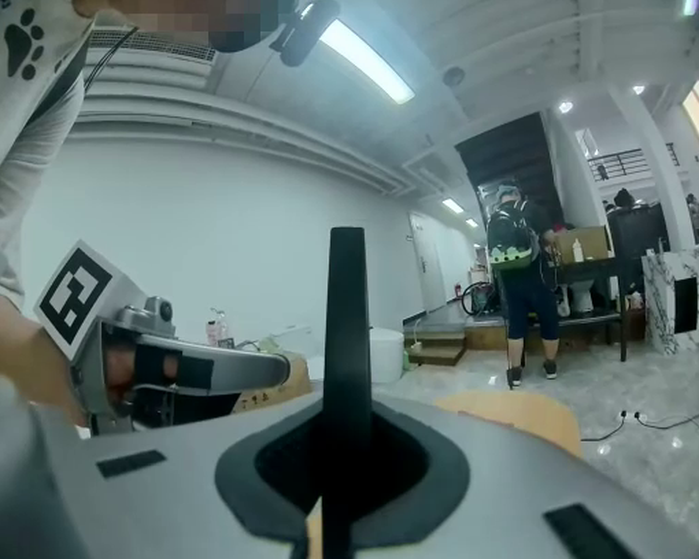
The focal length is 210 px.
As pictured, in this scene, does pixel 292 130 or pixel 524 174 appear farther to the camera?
pixel 524 174

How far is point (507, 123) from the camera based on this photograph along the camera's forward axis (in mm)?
1912

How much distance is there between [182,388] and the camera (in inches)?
3.84

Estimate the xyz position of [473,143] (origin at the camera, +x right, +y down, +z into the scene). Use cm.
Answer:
(169.3, -189.1, 231.5)

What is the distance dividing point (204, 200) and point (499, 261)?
7.113ft

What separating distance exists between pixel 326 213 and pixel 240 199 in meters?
0.98

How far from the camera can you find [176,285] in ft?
3.86

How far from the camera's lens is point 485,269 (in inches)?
228.51

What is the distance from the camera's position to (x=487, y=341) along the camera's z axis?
2.02 m

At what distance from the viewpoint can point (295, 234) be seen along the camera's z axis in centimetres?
195.8

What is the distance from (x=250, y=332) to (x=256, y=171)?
1.47 m

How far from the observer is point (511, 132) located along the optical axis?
6.469 ft

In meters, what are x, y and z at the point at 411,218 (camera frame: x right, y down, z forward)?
(1.213, -1.197, 3.873)

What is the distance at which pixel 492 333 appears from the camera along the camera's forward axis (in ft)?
6.50

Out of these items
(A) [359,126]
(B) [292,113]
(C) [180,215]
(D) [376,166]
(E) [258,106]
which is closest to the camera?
(C) [180,215]

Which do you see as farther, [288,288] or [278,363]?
[288,288]

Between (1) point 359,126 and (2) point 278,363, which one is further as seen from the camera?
(1) point 359,126

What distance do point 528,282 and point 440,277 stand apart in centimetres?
331.6

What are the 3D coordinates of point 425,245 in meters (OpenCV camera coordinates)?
(1.570, -0.704, 4.112)

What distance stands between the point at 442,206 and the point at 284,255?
174.38 inches

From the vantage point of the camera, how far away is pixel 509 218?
3.661 ft

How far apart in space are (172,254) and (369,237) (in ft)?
7.36

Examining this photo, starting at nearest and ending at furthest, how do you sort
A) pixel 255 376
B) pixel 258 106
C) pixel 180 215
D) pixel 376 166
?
pixel 255 376 → pixel 180 215 → pixel 258 106 → pixel 376 166
